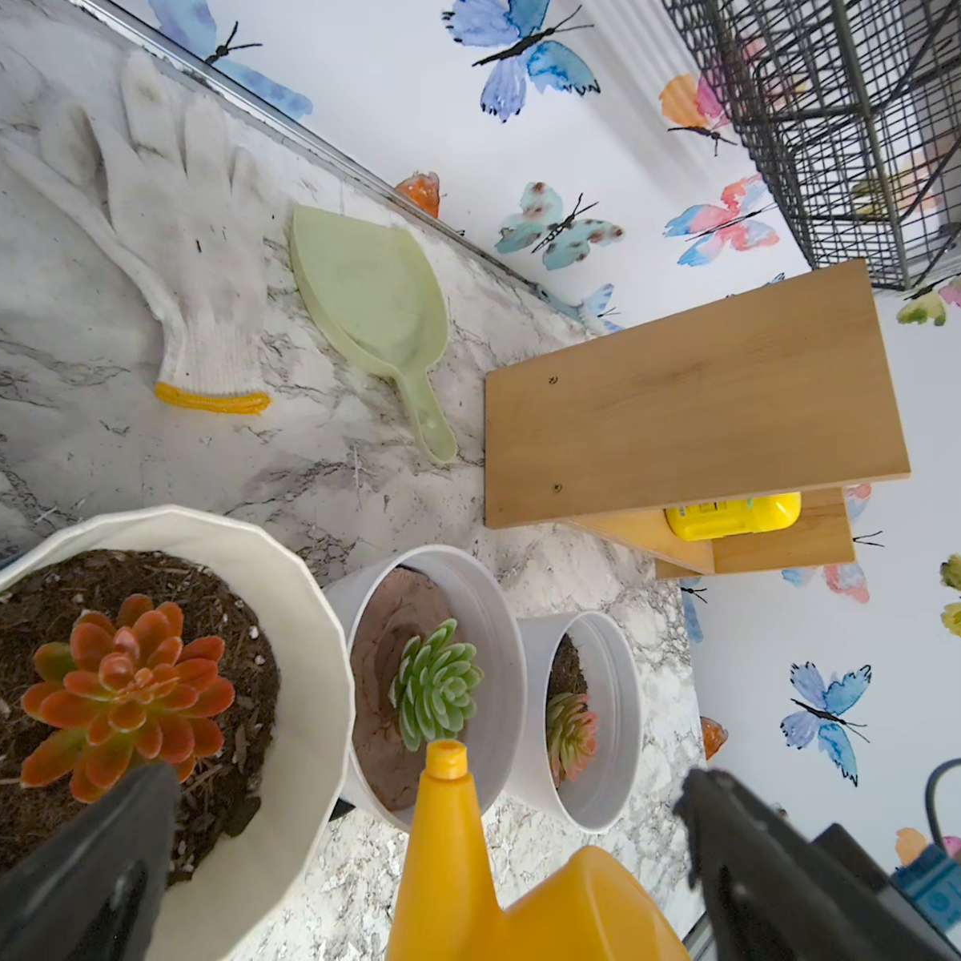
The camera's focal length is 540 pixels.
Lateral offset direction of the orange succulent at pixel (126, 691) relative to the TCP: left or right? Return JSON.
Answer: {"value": "left"}
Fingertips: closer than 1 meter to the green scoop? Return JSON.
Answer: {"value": true}
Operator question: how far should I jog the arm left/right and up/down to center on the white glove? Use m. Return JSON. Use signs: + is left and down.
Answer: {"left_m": 0.147, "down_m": -0.063}
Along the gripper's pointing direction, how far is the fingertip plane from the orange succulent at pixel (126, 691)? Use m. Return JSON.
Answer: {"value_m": 0.068}
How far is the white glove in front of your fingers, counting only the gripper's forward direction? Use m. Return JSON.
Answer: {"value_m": 0.289}
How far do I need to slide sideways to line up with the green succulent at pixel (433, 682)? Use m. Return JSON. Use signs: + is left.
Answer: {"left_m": -0.003}
